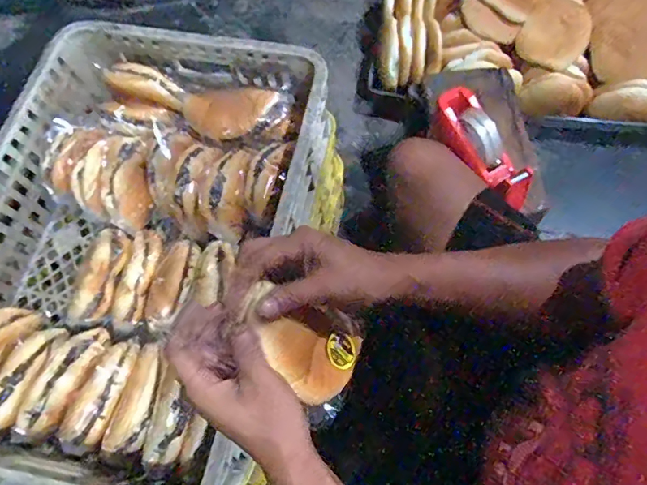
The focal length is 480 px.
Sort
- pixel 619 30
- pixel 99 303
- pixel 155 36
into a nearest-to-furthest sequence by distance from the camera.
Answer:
pixel 99 303, pixel 155 36, pixel 619 30

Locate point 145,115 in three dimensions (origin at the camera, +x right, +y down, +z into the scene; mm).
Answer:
(-275, -198, 764)

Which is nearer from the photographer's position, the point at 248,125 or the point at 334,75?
the point at 248,125

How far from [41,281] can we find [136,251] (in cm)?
16.9

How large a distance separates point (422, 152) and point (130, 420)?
1.841 feet

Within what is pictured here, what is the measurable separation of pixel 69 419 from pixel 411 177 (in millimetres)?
599

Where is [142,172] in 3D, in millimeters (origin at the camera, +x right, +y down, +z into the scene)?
(-267, -104, 728)

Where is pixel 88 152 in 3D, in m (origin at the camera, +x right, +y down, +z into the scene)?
(-0.346, -0.133, 0.732)

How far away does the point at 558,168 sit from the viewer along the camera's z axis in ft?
3.603

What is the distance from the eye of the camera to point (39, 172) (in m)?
0.715

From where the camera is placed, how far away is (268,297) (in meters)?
0.366

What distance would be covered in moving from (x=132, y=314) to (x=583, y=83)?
3.213ft

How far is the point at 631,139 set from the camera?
1041mm

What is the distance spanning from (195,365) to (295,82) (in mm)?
505

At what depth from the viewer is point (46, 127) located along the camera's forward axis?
73.1 cm

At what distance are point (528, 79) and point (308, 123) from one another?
0.595m

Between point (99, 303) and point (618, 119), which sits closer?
point (99, 303)

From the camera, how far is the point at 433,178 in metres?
0.780

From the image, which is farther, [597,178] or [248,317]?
[597,178]

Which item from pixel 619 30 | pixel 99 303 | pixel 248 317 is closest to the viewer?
pixel 248 317

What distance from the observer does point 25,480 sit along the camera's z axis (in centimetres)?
51.2

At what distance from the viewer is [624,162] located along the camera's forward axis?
1.078 meters

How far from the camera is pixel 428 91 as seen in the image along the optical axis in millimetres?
985
